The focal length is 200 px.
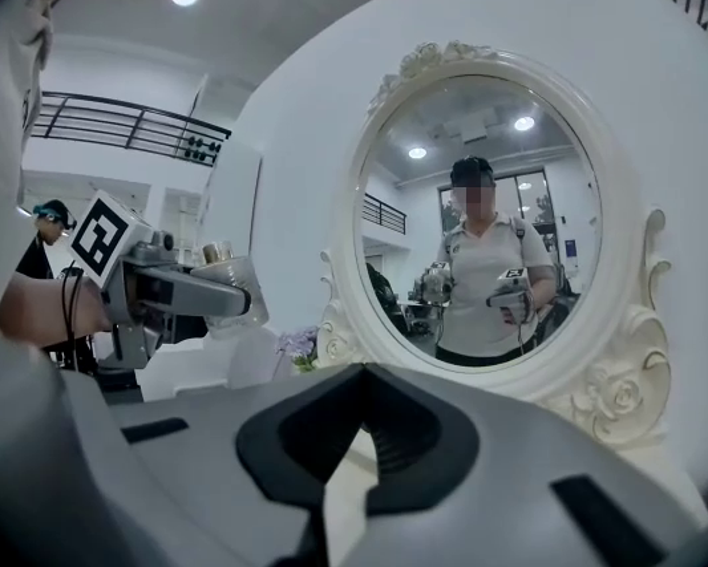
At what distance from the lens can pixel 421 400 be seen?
0.222 ft

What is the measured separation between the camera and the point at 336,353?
0.45 meters

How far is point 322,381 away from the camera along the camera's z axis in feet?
0.29

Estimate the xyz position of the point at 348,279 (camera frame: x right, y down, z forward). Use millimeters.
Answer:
(-12, -9, 431)

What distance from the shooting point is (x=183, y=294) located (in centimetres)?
13.2

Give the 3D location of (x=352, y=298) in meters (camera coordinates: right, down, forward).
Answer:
(-0.003, 0.031, 0.421)

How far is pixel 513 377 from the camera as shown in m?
0.21

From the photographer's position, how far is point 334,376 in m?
0.10

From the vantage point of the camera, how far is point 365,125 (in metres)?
0.39

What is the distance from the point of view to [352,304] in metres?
0.42

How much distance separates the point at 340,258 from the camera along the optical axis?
45.1 cm

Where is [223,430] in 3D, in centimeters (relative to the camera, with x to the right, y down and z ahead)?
(-3.6, 4.1, 4.4)
